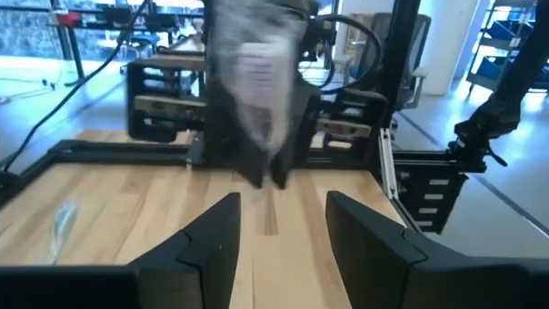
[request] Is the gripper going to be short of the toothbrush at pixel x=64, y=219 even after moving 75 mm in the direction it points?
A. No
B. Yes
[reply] B.
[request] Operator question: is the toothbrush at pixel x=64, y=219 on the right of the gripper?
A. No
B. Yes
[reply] A.
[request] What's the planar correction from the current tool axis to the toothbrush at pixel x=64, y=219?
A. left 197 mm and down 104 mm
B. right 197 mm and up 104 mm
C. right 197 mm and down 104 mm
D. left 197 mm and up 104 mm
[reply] A.
